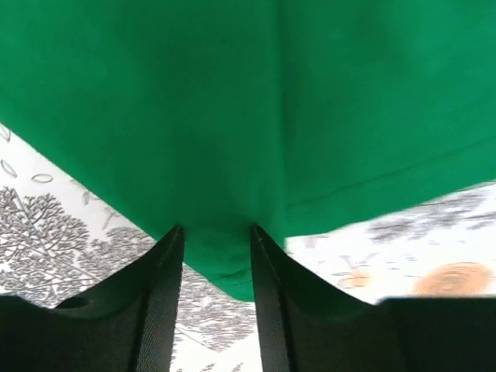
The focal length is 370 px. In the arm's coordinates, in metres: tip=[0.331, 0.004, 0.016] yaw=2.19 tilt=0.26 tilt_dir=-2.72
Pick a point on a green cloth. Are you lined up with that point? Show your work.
Green cloth: at (292, 95)
Going straight down, the gripper lands at: (215, 228)
Gap right in the image ≈ 0.026 m
Gap up in the image ≈ 0.057 m
Image right, in the arm's axes = (cos(yaw), sin(yaw)) = (cos(2.19), sin(2.19)) = (-0.580, 0.814)
Image up, in the arm's axes = (-sin(yaw), cos(yaw)) = (-0.814, -0.580)
Move = gap right × image right + gap up × image up = 0.026 × (-0.580, 0.814) + 0.057 × (-0.814, -0.580) = (-0.061, -0.012) m
Goal = tip + move = (0.331, 0.004) + (-0.061, -0.012) = (0.270, -0.008) m
Distance to move = √((-0.061)² + (-0.012)²) = 0.062 m
Lined up (within 0.02 m)? 0.062 ≥ 0.02, so no
